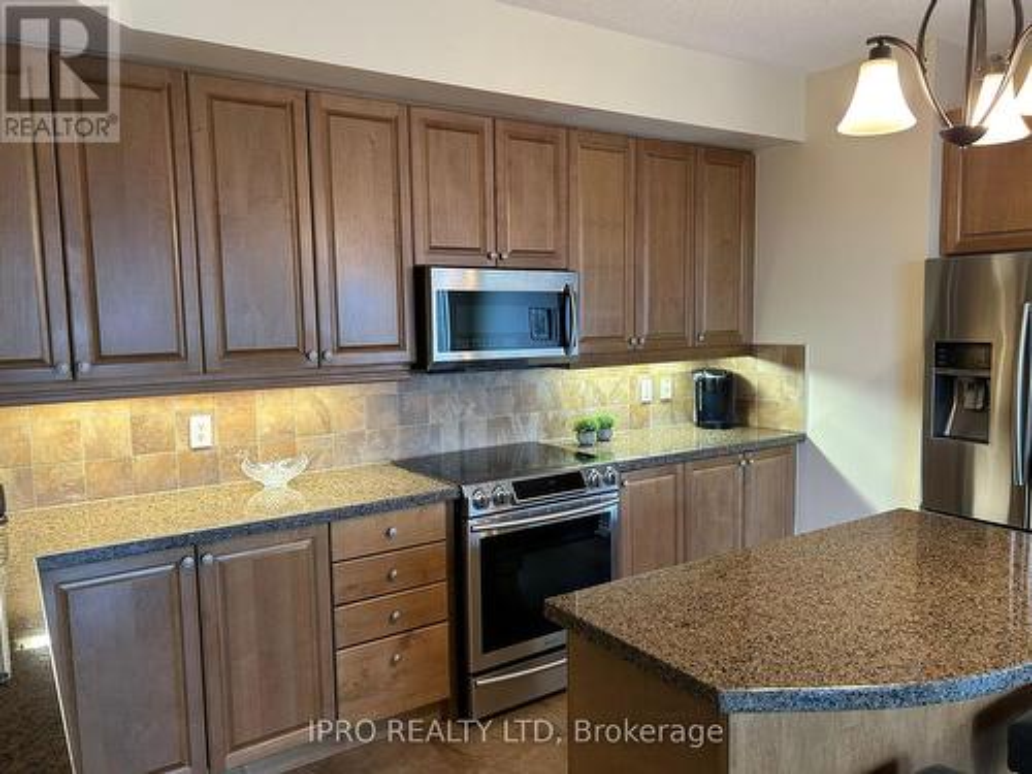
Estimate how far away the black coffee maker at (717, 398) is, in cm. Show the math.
Opposite edges: (714, 367), (714, 428)
Physical span ≈ 31.9 cm
Span in the image = 428 − 367 = 61 px
Focal length ≈ 730 px
Depth = focal length × physical span / span in the image = 730 × 31.9 / 61 = 381.8 cm
